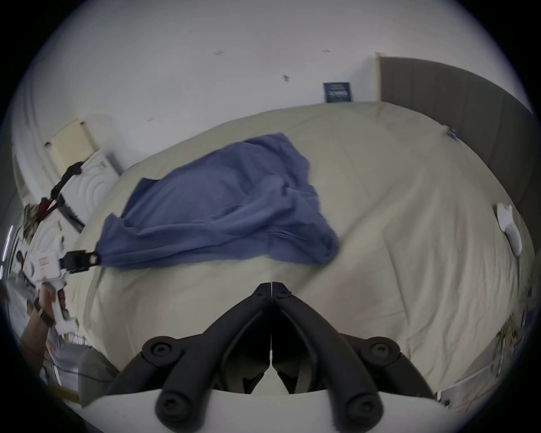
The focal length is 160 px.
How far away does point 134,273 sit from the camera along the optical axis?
0.771 ft

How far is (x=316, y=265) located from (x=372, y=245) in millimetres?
81

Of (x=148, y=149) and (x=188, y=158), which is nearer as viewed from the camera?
(x=188, y=158)

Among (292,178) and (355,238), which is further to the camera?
(292,178)

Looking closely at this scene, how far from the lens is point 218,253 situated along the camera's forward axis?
0.226 m

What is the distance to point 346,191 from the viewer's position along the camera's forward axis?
247 millimetres

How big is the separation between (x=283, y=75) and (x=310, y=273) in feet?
3.379

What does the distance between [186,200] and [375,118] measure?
0.650 m

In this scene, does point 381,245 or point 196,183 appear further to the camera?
point 196,183

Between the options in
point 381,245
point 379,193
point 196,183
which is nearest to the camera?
point 381,245

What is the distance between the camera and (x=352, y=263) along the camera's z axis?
172mm

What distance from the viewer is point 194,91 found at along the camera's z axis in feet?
2.392

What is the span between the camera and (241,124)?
0.700 metres

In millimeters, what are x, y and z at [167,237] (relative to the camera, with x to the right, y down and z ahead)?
(-186, 38, 250)

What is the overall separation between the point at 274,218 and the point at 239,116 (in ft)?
3.085

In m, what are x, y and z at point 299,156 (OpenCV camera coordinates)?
(0.059, -0.123, 0.310)

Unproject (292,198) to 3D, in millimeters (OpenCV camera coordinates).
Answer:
(33, -29, 242)

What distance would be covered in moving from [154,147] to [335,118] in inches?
50.52

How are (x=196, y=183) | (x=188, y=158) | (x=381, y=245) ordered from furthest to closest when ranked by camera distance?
(x=188, y=158)
(x=196, y=183)
(x=381, y=245)

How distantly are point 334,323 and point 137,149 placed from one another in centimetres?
161.5

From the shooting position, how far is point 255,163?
0.310 m

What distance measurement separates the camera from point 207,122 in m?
0.896

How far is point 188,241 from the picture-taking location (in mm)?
243
